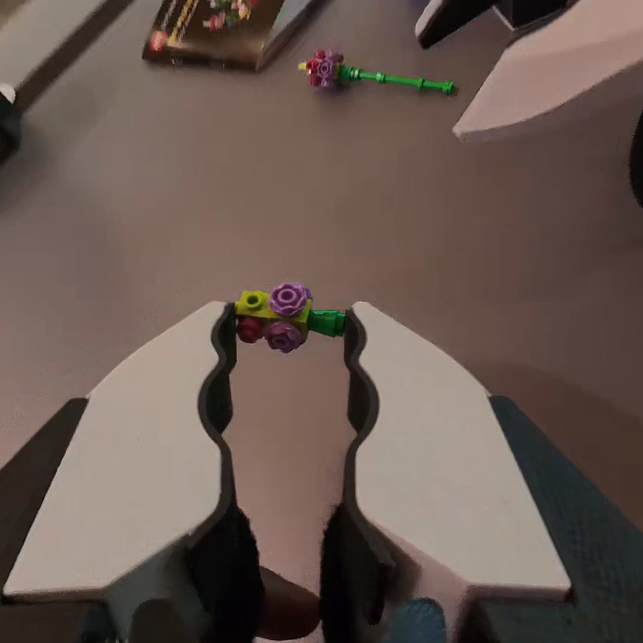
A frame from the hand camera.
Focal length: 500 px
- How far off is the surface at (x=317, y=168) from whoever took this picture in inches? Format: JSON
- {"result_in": 10.5}
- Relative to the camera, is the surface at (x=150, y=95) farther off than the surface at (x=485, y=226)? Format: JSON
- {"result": true}
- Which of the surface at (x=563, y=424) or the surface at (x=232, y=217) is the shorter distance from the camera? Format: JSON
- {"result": "surface at (x=563, y=424)"}
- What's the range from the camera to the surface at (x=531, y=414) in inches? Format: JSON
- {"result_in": 6.7}
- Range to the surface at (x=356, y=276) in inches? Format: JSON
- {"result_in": 8.7}
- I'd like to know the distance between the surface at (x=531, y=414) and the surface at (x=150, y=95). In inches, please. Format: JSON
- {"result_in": 13.2}
